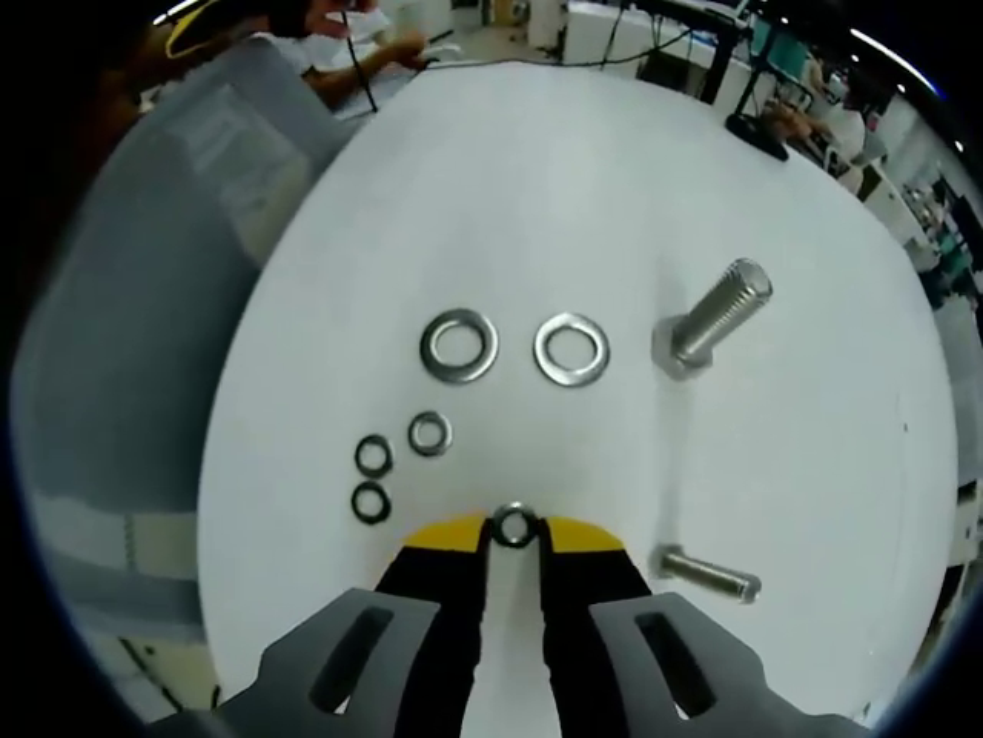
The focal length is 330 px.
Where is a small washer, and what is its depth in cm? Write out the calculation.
Location: (427, 418)
Edges: (407, 433), (452, 433)
Span in the image = 452 - 407 = 45 px
Physical span ≈ 1.9 cm
Depth = focal length * physical span / span in the image = 330 * 1.9 / 45 = 13.9 cm
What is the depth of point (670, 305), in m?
0.155
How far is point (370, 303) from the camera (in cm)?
15.6
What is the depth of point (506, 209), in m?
0.177
